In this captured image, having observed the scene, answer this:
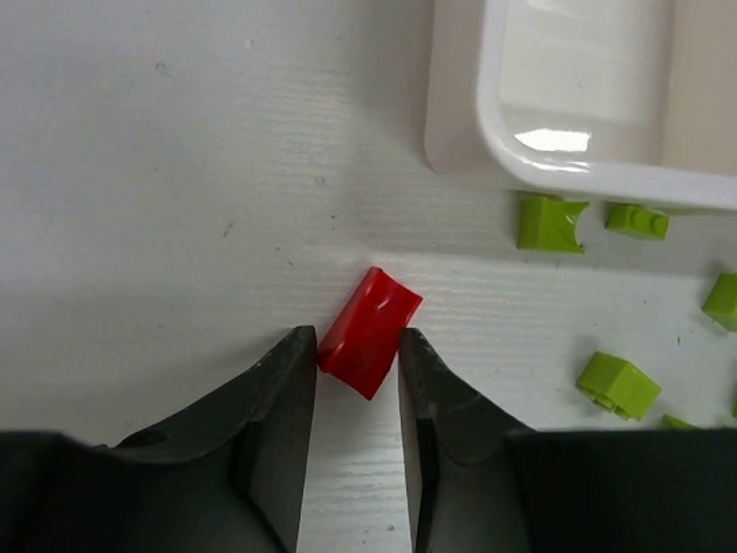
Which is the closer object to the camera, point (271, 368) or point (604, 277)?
point (271, 368)

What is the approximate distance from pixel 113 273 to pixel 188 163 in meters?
0.035

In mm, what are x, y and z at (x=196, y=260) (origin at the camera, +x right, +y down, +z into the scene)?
(-46, -4, 146)

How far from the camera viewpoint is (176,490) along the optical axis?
47 millimetres

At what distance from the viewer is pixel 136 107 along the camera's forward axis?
14.1cm

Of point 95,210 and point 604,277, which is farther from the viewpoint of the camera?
point 604,277

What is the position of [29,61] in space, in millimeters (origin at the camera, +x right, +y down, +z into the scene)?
(-84, -53, 135)

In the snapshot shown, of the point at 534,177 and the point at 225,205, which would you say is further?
the point at 225,205

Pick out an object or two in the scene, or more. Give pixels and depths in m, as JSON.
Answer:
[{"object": "red brick", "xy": [375, 321], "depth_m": 0.147}]

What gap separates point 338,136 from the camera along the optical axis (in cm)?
15.2

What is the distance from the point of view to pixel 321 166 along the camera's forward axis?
5.97 inches

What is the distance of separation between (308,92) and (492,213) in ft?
0.212

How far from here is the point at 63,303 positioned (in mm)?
139

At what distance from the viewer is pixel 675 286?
0.180m

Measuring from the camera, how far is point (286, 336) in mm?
138

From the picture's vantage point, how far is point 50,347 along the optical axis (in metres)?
0.139

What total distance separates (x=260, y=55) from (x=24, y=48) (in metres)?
0.057

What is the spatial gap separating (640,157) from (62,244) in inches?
6.73
